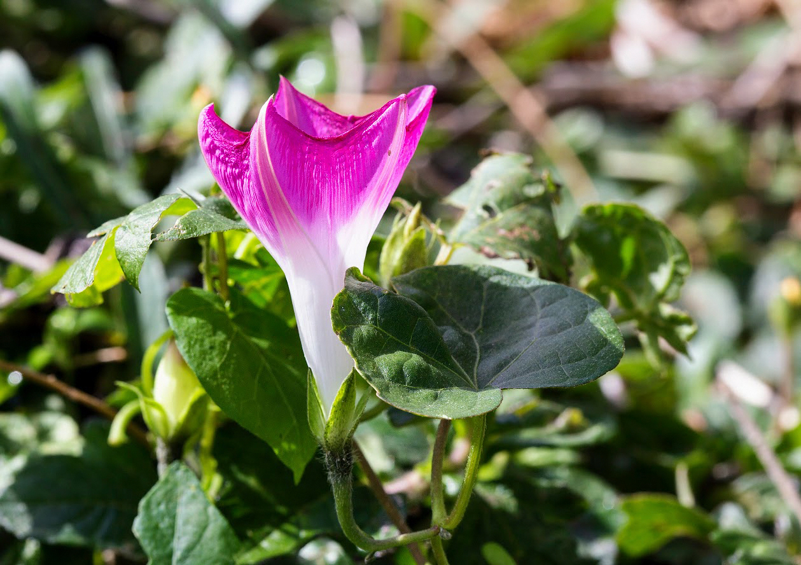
Query: The length of the flower tube is what?
Result: 50 mm
Query: In this picture, how far from the camera is the flower tube?
Result: 176 mm
